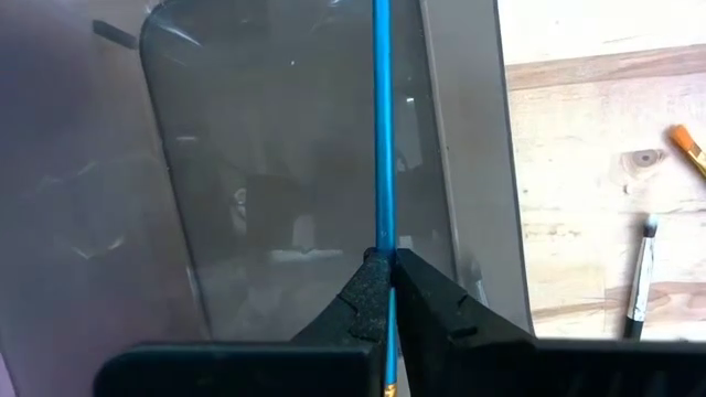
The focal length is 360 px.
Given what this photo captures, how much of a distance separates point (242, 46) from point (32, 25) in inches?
3.39

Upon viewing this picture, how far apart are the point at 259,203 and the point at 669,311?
20.5 centimetres

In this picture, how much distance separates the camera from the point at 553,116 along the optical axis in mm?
159

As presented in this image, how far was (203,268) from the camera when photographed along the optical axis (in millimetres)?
165

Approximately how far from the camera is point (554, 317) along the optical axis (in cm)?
17.3

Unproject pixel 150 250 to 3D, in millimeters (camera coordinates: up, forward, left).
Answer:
(-23, 163, 94)

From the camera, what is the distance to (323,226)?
16.4 centimetres

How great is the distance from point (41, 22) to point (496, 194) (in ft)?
0.68

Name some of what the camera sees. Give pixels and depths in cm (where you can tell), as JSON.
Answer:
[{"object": "thin blue paintbrush", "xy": [383, 131], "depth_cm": 10.0}, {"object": "clear bin", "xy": [276, 175]}]

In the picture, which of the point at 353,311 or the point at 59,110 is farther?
the point at 59,110

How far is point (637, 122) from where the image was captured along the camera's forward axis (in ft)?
0.53

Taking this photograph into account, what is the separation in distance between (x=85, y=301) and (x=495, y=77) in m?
0.21

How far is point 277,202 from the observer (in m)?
0.16

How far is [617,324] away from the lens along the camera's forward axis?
17.4 centimetres

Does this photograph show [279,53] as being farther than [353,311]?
Yes

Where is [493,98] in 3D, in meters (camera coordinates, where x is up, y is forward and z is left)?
(0.045, 0.157, -0.061)

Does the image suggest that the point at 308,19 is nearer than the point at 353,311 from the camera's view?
No

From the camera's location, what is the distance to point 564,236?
16.7cm
